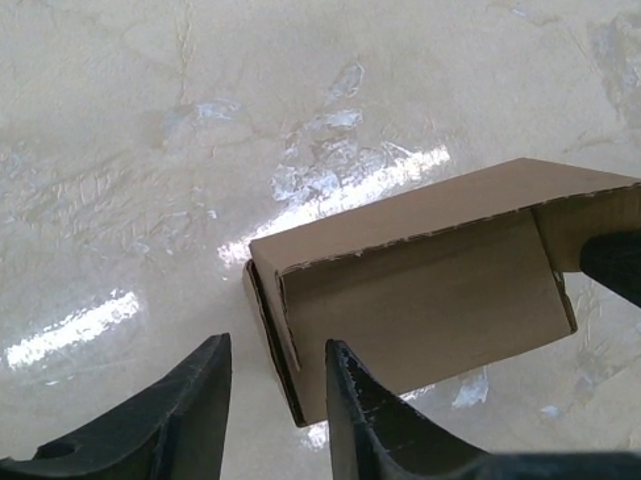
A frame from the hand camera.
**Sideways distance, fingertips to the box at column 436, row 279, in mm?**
Right 55 mm

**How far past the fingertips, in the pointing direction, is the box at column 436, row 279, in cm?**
3.7 cm

